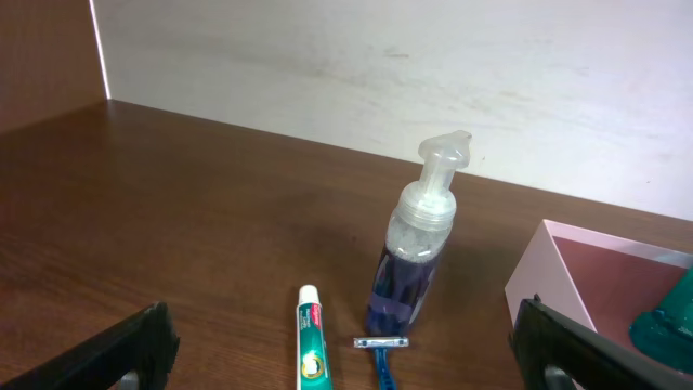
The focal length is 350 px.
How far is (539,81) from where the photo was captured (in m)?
0.53

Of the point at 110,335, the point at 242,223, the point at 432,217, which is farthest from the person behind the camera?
the point at 242,223

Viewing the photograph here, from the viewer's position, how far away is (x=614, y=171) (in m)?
0.58

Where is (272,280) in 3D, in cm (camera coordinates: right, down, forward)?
(-7.3, 8.1, 34.0)

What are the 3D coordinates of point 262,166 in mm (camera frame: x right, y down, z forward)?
(-129, -45, 535)

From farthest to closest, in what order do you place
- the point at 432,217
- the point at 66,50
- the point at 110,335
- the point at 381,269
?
1. the point at 66,50
2. the point at 381,269
3. the point at 432,217
4. the point at 110,335

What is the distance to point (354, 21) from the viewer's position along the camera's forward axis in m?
0.54

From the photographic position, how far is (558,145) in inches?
22.61

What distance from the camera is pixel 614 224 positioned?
0.54 m

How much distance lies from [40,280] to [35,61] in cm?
40.7

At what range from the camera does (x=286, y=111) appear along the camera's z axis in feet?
2.04

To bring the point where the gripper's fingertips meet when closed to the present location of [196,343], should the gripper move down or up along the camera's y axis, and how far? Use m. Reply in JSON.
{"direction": "down", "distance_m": 0.081}

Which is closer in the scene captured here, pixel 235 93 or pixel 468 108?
pixel 468 108

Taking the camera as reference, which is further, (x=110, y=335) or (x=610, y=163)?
(x=610, y=163)

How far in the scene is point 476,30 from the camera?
1.688 feet

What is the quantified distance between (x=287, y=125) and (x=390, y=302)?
1.446ft

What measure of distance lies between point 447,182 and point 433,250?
49 millimetres

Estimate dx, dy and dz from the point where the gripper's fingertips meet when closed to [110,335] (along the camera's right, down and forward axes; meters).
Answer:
(-0.049, -0.004, -0.022)

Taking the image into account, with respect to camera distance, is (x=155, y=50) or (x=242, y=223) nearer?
(x=242, y=223)

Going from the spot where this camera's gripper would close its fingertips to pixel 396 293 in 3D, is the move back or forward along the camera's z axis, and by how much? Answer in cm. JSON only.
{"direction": "forward", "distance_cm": 17.2}

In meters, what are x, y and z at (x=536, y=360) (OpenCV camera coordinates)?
(0.046, 0.040, 0.085)

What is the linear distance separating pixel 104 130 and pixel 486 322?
612mm

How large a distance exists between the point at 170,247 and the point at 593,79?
61.5 cm

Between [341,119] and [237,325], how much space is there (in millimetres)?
411

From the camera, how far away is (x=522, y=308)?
0.09 m

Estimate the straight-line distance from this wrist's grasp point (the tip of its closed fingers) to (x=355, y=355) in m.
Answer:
0.21

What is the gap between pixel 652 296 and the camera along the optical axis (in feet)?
1.10
